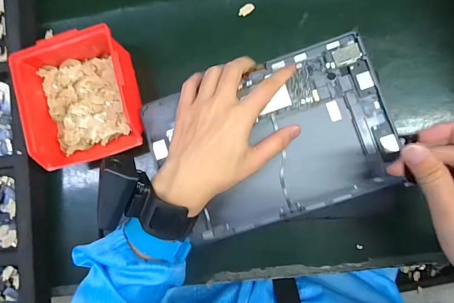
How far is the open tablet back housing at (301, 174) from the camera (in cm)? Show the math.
Opposite edges: (153, 165), (379, 87)
Real span ≈ 26.3 cm
Span in pixels = √((379 − 153)² + (165 − 87)²) = 239 px
Focal length ≈ 310 px
Distance from the camera = focal length × real span ÷ span in pixels = 310 × 26.3 ÷ 239 = 34.1 cm
